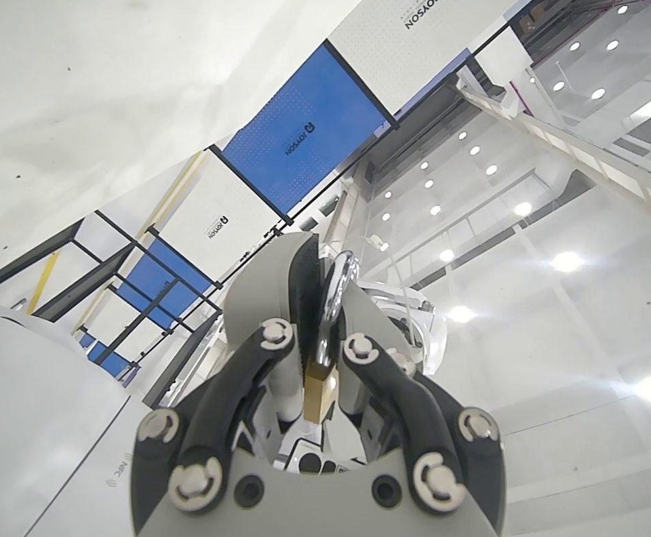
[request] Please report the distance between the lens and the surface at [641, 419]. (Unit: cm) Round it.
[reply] 567
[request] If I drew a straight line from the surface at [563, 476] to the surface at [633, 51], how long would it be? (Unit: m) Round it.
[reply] 11.86
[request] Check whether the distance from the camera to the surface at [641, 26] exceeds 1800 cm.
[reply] no
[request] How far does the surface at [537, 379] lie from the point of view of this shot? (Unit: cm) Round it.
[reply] 751
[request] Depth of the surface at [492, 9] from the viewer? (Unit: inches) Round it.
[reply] 87
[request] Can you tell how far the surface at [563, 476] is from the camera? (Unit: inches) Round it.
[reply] 240
